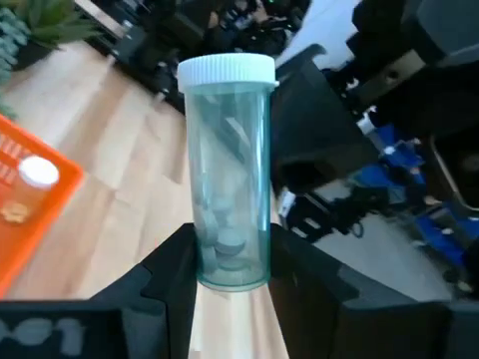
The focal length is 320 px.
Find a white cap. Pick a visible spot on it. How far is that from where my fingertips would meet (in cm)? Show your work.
Where the fingertips would meet: pixel (234, 239), depth ≈ 11.0 cm
White cap: pixel (226, 70), depth ≈ 7.8 cm
Forward = object depth − fingertip depth = 7.8 − 11.0 = -3.2 cm
Right of the fingertips ≈ -0.5 cm
Down from the fingertips ≈ -4.6 cm
Straight-line distance = √(forward² + right² + down²) = √((-3.2)² + (-0.5)² + (-4.6)²) = 5.6 cm
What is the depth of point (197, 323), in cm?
33.7
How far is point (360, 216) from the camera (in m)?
0.795
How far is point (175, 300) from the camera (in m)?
0.066
